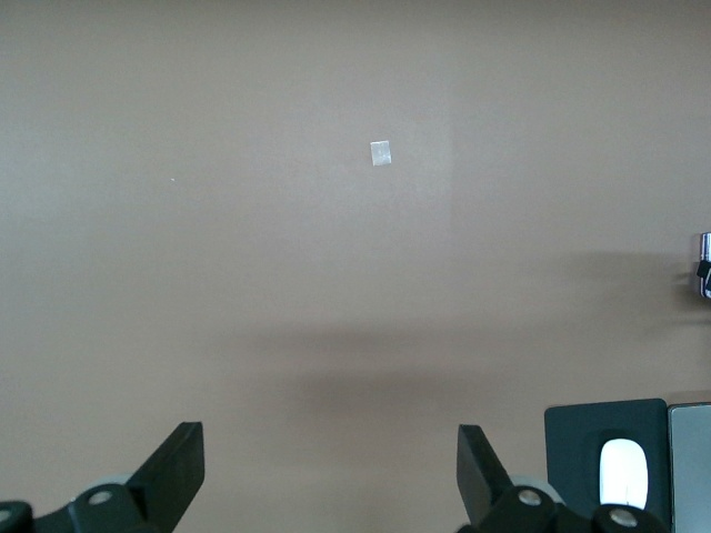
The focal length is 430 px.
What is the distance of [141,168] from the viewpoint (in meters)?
0.57

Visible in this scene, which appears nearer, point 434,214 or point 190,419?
point 434,214

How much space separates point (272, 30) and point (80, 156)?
307 mm

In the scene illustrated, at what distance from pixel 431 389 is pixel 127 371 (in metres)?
0.43

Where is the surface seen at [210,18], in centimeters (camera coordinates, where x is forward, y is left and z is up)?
(54.9, 19.1, 32.6)

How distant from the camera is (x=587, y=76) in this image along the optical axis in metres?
0.54

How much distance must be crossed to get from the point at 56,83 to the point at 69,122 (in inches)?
2.05

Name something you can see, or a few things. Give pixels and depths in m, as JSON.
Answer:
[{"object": "mouse", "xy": [622, 472], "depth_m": 0.562}]

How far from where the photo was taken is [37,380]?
60.9 cm

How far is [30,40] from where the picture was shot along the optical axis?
22.13 inches

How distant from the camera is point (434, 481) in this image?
0.60 meters

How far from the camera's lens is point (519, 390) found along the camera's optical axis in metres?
0.58

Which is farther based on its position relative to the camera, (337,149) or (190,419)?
(190,419)

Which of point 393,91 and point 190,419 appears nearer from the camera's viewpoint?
point 393,91

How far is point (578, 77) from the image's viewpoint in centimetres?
53.9

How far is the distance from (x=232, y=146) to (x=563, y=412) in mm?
568

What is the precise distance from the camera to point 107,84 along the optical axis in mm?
564

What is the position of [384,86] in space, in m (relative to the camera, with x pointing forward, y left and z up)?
(0.550, -0.033, 0.237)
